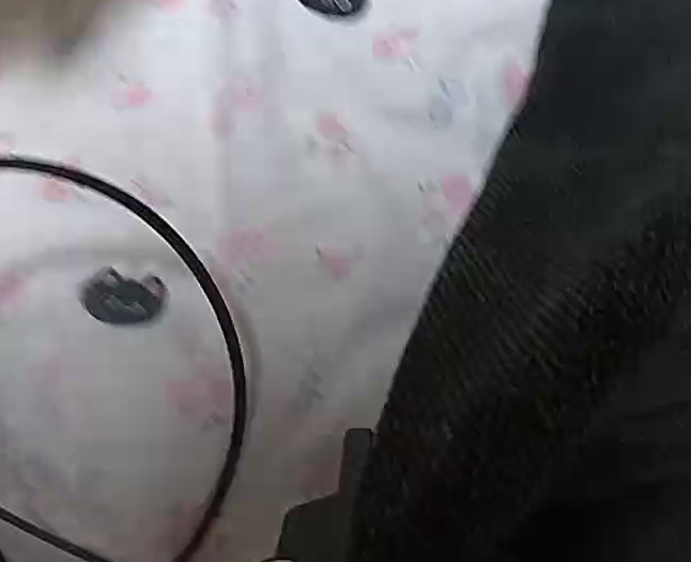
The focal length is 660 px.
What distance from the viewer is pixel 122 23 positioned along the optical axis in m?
0.277

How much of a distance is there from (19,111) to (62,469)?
161 mm

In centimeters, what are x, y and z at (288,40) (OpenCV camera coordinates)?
(-2.5, -10.2, 26.6)

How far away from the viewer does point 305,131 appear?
0.841 ft

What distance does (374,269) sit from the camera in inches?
9.55

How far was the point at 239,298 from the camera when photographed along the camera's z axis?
244 millimetres

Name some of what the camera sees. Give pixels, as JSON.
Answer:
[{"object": "thin black cable", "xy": [190, 259]}]

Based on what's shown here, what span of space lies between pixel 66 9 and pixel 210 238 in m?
0.147

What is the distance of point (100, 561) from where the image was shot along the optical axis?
0.231 meters

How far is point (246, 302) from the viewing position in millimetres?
244

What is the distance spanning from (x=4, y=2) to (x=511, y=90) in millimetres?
258

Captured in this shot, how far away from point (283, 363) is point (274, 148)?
3.30 inches

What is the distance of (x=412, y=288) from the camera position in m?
0.240

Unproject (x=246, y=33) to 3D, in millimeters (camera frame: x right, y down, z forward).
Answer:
(-44, -106, 269)

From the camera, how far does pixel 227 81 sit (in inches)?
10.40
